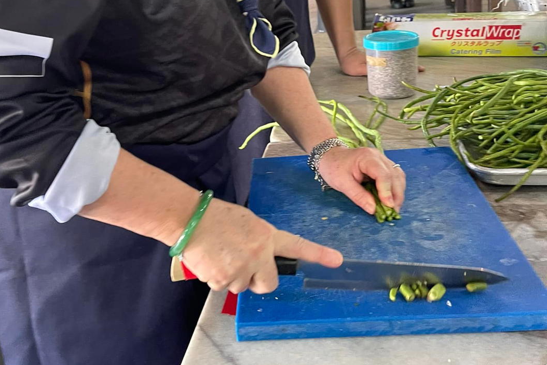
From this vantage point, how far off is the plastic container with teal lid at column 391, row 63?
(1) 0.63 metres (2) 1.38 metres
2
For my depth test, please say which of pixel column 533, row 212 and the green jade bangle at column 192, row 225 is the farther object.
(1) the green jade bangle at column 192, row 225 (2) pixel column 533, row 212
2
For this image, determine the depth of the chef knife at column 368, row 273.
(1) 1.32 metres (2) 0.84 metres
2
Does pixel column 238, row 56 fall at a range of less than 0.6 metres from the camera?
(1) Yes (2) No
2
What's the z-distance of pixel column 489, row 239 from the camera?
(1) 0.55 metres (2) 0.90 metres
2
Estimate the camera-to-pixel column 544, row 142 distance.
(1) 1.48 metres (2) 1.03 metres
2
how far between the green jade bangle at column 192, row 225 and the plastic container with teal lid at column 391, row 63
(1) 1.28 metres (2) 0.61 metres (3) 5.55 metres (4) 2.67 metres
2
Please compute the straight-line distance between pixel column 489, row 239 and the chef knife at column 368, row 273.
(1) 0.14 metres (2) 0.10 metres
1
